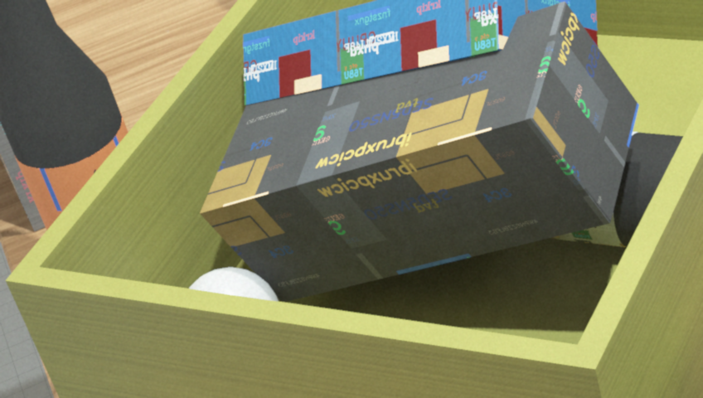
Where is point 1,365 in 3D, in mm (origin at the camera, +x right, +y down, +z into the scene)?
(-413, 196, 2213)

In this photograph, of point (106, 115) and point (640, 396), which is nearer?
point (640, 396)

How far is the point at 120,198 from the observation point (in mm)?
949

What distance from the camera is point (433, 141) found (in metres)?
0.87

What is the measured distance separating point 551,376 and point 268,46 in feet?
1.00

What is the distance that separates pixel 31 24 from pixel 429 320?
0.25 metres

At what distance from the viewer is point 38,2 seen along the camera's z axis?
0.94 m

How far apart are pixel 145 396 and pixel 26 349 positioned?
53.27 inches

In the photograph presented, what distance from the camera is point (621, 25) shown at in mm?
1136

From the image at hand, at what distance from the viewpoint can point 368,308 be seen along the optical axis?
1.00m

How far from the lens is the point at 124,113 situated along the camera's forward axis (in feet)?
3.98

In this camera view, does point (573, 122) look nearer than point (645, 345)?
No

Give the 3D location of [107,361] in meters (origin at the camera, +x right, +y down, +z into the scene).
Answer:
(-0.117, 0.078, 0.900)

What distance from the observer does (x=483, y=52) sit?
89.6 centimetres

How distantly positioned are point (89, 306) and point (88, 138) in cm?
12.0

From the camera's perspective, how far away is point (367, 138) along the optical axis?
910mm

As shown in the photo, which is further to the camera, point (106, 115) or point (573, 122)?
point (106, 115)

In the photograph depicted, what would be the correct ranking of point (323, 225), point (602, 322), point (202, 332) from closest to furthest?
point (602, 322)
point (202, 332)
point (323, 225)

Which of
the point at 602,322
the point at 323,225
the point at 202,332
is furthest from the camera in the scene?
the point at 323,225

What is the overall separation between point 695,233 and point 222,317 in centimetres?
21.6

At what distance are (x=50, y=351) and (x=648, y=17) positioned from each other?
0.43 meters

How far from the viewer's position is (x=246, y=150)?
0.97 metres

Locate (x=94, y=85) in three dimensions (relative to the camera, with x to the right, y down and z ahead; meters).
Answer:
(-0.132, -0.058, 0.964)
